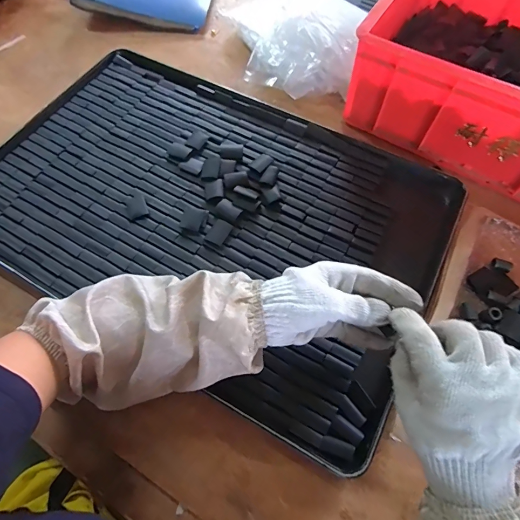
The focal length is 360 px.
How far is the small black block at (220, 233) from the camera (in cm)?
45.0
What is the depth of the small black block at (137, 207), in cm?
46.8
